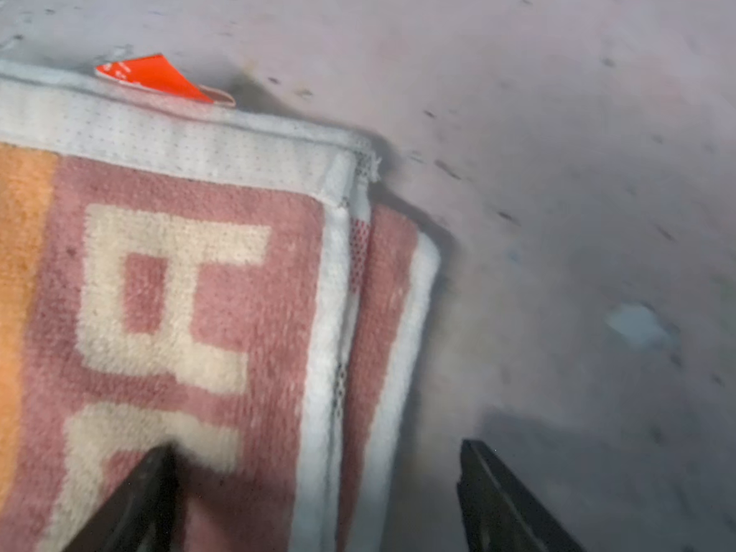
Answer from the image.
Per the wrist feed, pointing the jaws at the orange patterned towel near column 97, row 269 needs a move up.
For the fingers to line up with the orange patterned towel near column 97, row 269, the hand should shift 5.0 centimetres to the left.
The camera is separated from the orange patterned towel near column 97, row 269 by 9.7 centimetres.
